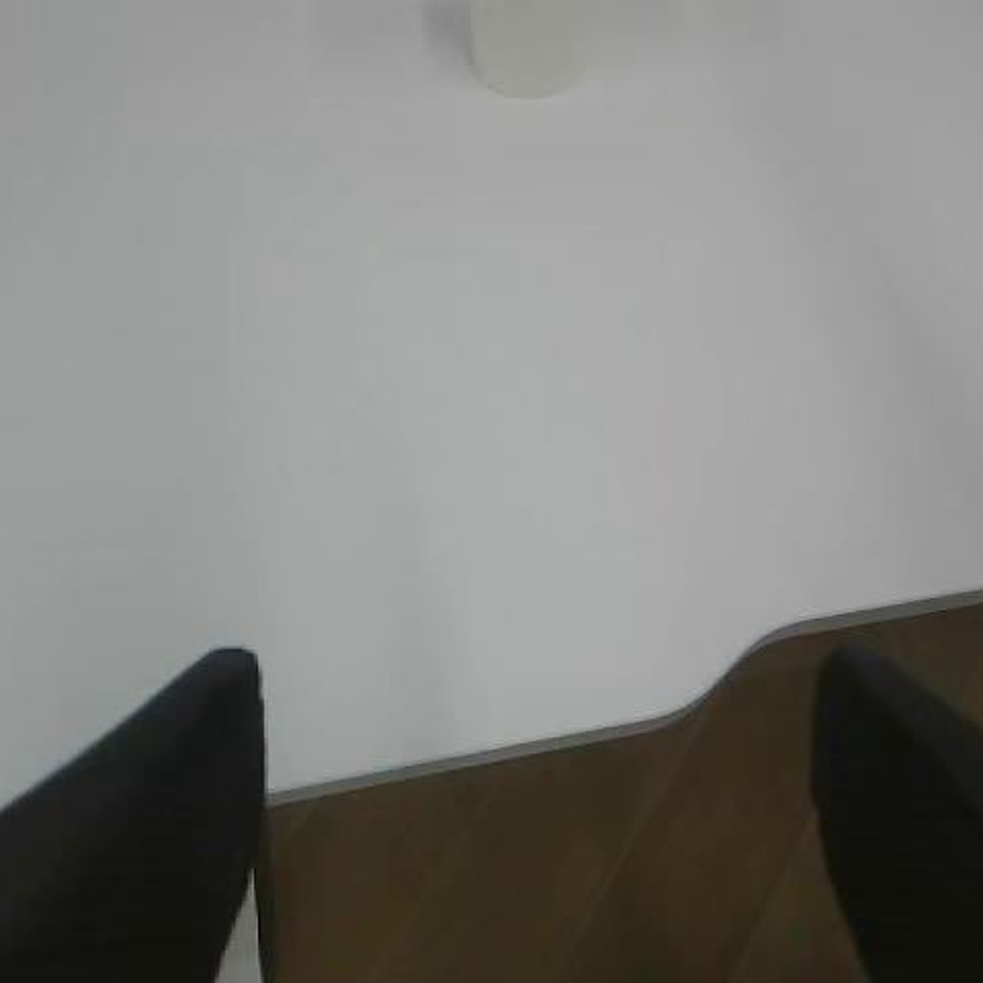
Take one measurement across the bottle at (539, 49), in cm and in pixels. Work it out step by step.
Real size ≈ 5.2 cm
Edges: (474, 49), (578, 49)
Size in the image = 578 − 474 = 104 px
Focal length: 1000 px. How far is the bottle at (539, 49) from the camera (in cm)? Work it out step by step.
Distance = focal length × real size / size in the image = 1000 × 5.2 / 104 = 50.0 cm
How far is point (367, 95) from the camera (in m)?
0.496
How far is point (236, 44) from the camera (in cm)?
51.1
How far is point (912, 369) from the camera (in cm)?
42.6
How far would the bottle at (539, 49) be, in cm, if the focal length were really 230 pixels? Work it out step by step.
Distance = focal length × real size / size in the image = 230 × 5.2 / 104 = 11.5 cm
